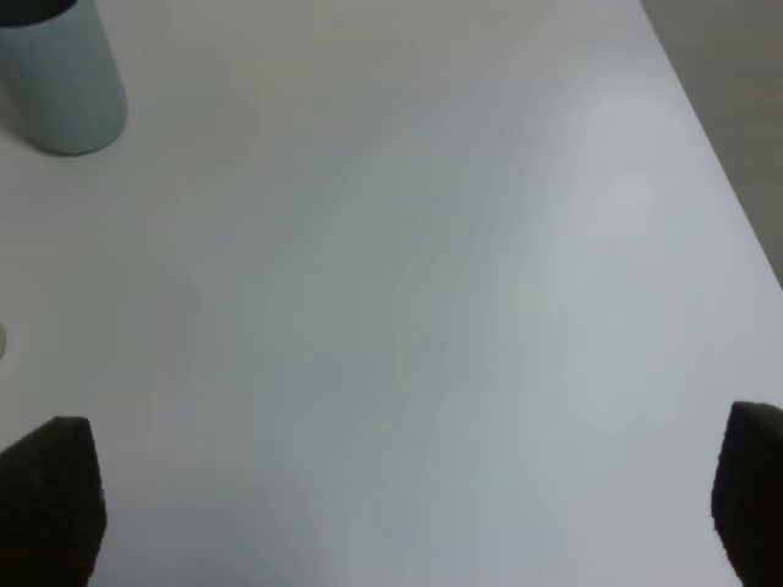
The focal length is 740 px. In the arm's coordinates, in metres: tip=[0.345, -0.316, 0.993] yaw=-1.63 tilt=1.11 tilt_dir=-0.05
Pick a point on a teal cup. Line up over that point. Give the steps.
Teal cup: pixel (61, 80)
Spot straight below the gripper: below the image
Gap right in the image ≈ -0.187 m
Gap up in the image ≈ 0.328 m
Image right, in the arm's axes = (cos(yaw), sin(yaw)) = (cos(-1.63), sin(-1.63)) = (-0.059, -0.998)
Image up, in the arm's axes = (-sin(yaw), cos(yaw)) = (0.998, -0.059)
Move = gap right × image right + gap up × image up = -0.187 × (-0.059, -0.998) + 0.328 × (0.998, -0.059) = (0.338, 0.167) m
Target = tip + move = (0.345, -0.316) + (0.338, 0.167) = (0.683, -0.149) m
Length of the move = √(0.338² + 0.167²) = 0.377 m
Lined up already (within 0.02 m)? 0.377 ≥ 0.02, so no
